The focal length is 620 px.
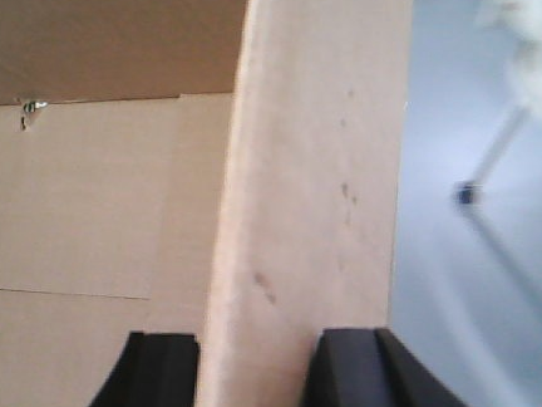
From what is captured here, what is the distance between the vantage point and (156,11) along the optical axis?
29.4cm

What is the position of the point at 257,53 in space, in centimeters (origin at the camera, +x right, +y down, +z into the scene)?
(-0.2, -2.7, 11.1)

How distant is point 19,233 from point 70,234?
0.04 m

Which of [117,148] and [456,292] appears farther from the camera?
[456,292]

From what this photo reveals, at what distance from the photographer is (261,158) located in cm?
10.6

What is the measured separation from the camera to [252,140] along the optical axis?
106 millimetres

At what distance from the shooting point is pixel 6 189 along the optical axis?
39.0cm

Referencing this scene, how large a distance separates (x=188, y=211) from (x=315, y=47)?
0.759 feet

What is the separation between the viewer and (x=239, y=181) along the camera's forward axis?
4.02 inches

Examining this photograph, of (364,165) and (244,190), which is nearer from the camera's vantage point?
(244,190)

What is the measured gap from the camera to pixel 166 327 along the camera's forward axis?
1.120 ft

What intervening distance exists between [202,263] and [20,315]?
0.380 feet

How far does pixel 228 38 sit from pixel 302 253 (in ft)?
0.72

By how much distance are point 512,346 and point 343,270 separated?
1361mm

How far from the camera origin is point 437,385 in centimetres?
9.5

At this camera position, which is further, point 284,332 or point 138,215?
point 138,215

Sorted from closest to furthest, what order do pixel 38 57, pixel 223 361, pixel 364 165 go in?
pixel 223 361 → pixel 364 165 → pixel 38 57

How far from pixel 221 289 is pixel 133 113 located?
0.31m

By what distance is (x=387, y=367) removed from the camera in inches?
4.04

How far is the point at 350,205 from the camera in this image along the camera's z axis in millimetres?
160

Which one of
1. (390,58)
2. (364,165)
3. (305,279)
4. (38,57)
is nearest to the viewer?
(305,279)

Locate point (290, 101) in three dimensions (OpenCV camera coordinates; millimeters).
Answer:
(4, -19, 117)

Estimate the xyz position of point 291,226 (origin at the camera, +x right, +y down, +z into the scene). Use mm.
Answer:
(4, 4, 115)
